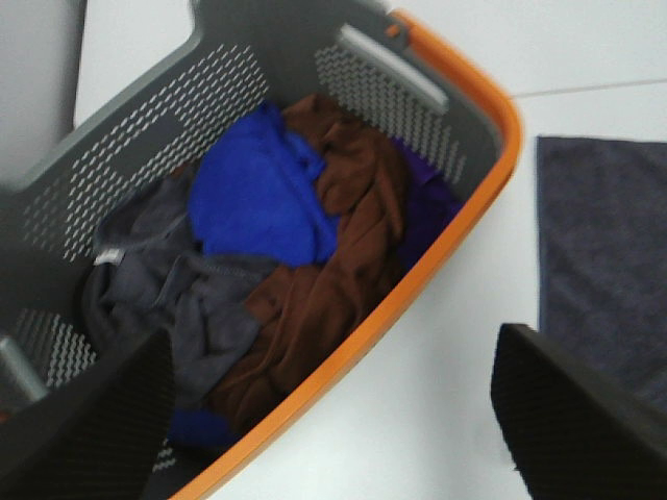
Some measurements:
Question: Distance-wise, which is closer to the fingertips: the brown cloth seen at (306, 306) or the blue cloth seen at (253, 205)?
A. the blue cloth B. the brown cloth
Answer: B

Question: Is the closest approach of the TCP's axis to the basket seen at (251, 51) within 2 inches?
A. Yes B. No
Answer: B

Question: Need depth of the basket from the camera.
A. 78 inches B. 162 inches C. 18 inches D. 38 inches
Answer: C

